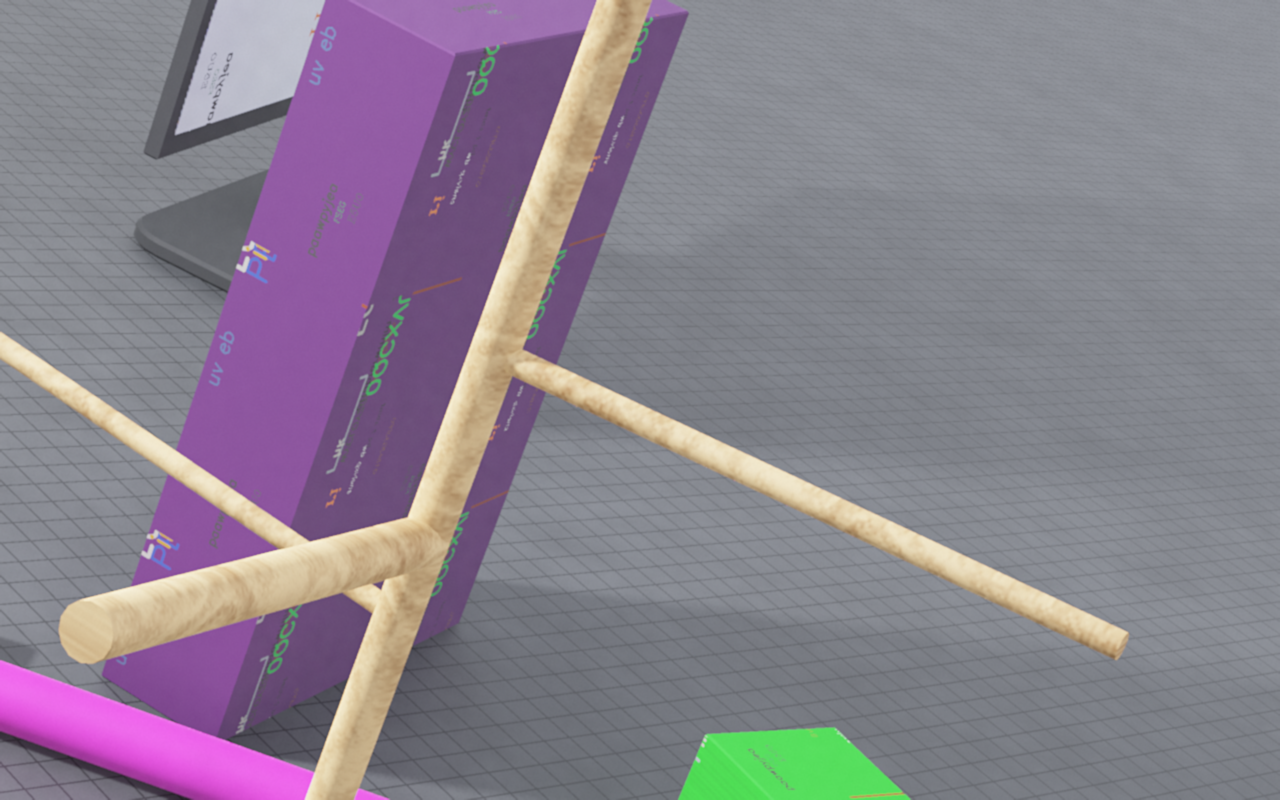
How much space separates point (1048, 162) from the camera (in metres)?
2.484

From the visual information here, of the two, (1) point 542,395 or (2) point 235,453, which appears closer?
(2) point 235,453

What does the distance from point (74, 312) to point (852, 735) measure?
1.455ft

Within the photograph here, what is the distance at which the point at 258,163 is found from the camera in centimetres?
185.3

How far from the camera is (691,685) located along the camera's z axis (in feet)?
4.711

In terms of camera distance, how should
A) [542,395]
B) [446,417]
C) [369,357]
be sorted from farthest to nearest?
1. [542,395]
2. [369,357]
3. [446,417]

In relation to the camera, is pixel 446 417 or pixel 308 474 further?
pixel 308 474

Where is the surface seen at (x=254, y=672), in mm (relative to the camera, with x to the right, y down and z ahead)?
(-151, 107, 1240)

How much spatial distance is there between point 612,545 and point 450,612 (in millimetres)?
167

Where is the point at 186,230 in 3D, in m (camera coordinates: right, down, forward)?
(-0.243, -0.091, 1.691)

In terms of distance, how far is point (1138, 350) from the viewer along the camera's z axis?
2.126m

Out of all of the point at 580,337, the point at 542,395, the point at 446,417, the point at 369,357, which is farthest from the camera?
the point at 580,337

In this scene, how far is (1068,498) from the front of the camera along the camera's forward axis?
5.985 ft

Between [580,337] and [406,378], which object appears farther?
[580,337]

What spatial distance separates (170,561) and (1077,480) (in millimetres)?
765

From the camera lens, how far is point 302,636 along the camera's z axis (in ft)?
4.146

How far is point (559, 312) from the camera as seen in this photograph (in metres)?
1.336

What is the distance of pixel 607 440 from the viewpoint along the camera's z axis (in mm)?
1660

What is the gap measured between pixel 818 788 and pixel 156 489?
0.374m

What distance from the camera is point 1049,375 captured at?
6.603ft

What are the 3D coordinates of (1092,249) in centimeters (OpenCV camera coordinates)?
(33.1, -11.0, 230.7)

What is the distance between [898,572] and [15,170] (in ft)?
1.717

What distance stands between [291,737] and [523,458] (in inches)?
14.11
